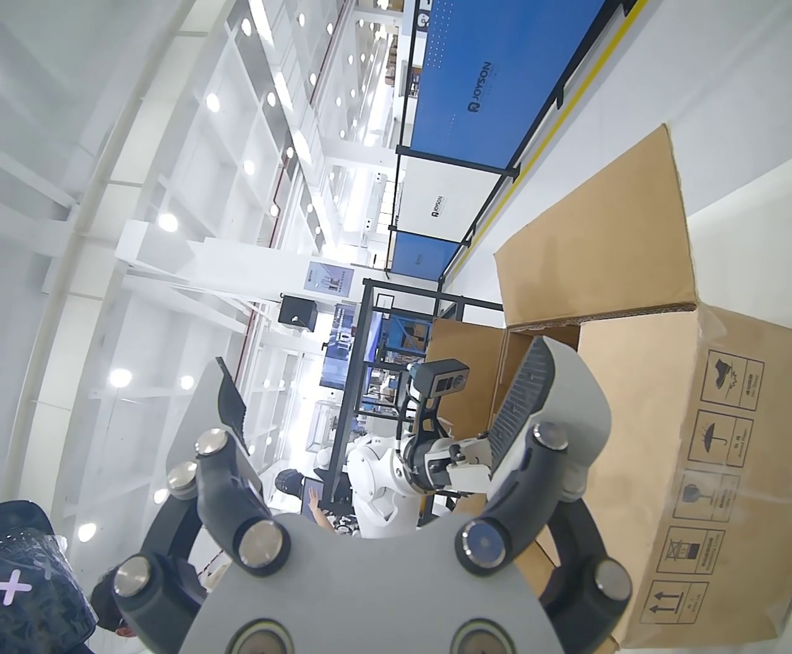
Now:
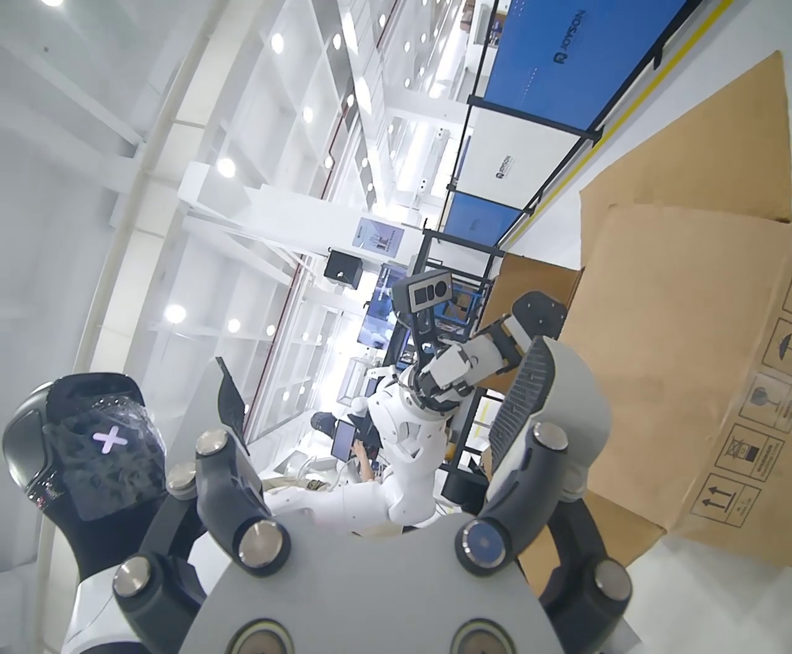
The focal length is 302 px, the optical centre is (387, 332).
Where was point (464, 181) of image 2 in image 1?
[404, 221]
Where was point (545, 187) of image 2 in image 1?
[477, 220]
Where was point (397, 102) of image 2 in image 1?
[335, 152]
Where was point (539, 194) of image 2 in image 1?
[473, 227]
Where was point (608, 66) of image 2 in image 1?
[517, 110]
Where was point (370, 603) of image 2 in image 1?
on the gripper
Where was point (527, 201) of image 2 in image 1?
[463, 234]
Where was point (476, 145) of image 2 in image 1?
[409, 190]
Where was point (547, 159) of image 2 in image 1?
[475, 196]
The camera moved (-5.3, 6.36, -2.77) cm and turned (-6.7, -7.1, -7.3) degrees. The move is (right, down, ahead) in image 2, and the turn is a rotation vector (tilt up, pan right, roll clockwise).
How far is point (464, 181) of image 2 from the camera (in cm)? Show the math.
Match in image 1: (404, 221)
Lens distortion: small
With the camera's turn undone = (404, 221) rotated by (6.7, 7.1, 7.3) degrees = (461, 182)
Parallax in x = 461 - 464 = -3 px, too small to triangulate
Depth ≈ 378.4 cm
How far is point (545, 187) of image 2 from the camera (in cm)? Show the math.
Match in image 1: (477, 220)
Lens distortion: too large to triangulate
Depth ≈ 335.5 cm
